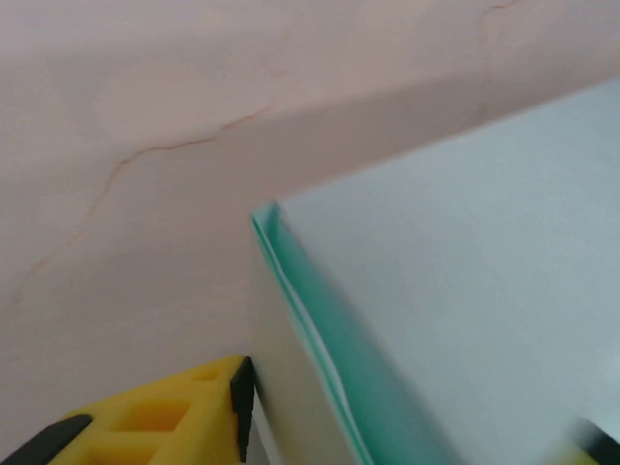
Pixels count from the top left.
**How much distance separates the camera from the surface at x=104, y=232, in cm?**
14.2 cm.

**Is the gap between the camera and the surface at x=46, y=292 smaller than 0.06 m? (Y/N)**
N.

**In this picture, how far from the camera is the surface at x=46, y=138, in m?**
0.151 m.

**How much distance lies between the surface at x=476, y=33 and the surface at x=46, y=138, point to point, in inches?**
9.6 in.

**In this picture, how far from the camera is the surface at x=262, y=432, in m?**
0.129 m.

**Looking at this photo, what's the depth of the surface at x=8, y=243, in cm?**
13.4 cm.

